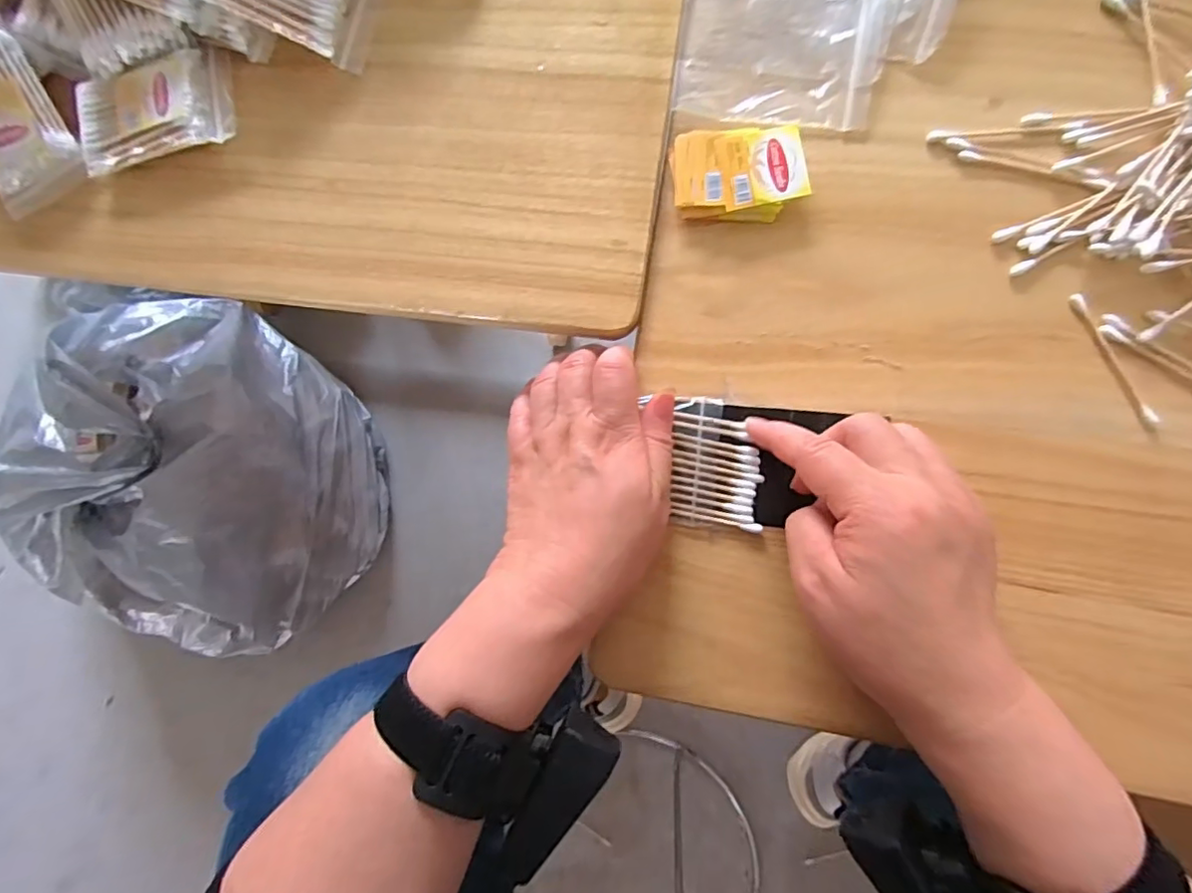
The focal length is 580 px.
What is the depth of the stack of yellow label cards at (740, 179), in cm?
30.0
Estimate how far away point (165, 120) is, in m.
0.33
